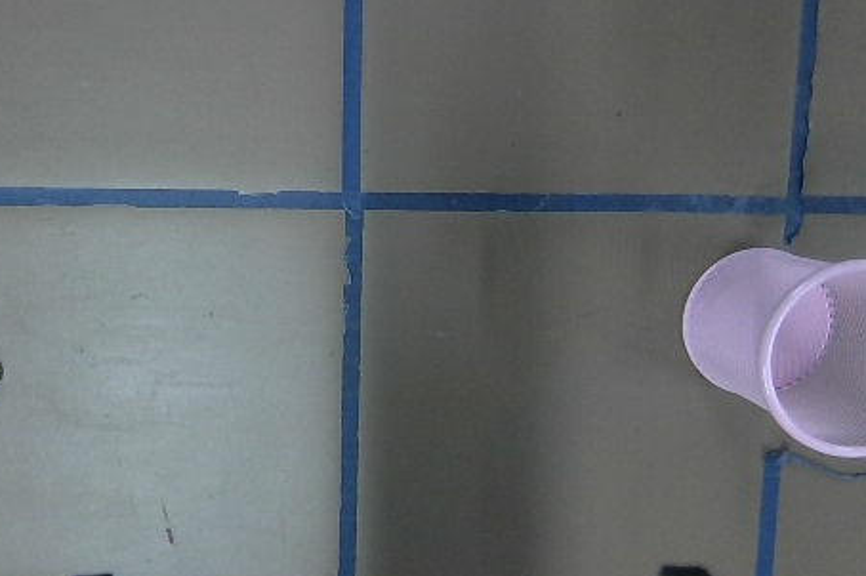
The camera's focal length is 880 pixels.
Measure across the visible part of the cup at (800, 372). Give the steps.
Physical size ≈ 8.8 cm
Edge pixels: (800, 258), (800, 441)
Size in pixels = 441 - 258 = 183 px
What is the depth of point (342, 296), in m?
0.493
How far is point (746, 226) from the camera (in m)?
0.484
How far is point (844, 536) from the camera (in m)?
0.505
